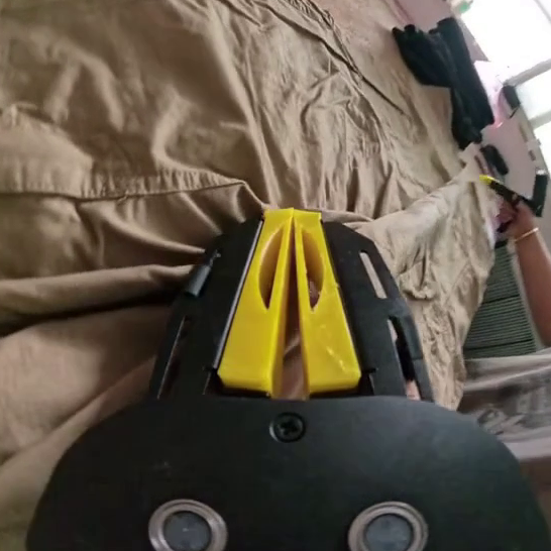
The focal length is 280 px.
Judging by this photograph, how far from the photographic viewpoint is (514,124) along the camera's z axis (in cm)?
170.2

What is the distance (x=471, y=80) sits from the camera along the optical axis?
2.614ft

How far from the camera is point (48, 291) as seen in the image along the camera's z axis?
0.141m

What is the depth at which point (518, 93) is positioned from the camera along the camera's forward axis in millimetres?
1626

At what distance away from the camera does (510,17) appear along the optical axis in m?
1.281

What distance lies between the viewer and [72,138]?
0.150m

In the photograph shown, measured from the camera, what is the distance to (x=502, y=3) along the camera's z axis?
48.87 inches

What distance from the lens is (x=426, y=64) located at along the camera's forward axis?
2.668 feet
